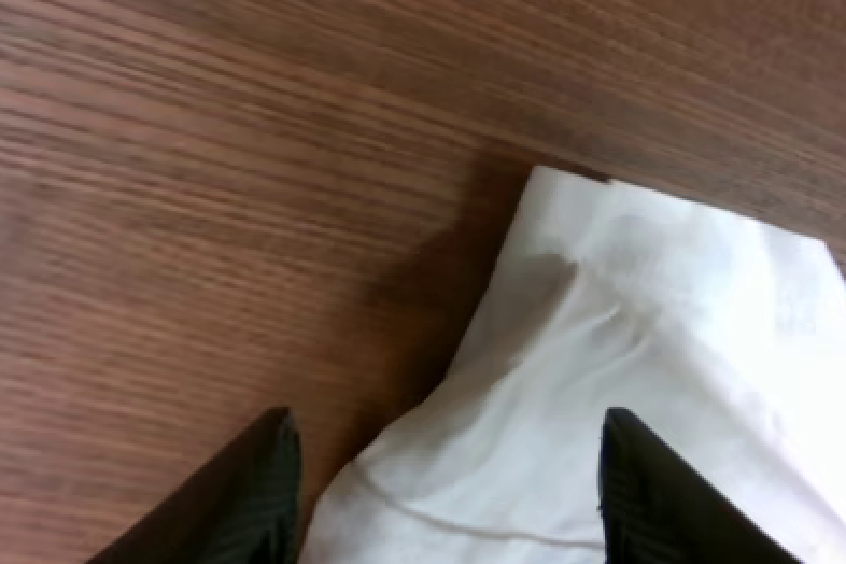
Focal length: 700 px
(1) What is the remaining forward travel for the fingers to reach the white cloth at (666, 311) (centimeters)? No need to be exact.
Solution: 6 cm
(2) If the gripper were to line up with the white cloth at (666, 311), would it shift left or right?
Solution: right
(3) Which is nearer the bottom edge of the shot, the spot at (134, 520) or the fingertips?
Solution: the spot at (134, 520)
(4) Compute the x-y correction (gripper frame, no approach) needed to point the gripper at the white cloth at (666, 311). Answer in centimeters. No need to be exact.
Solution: right by 5 cm and down by 2 cm
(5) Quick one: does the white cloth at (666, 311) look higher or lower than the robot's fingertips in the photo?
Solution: higher
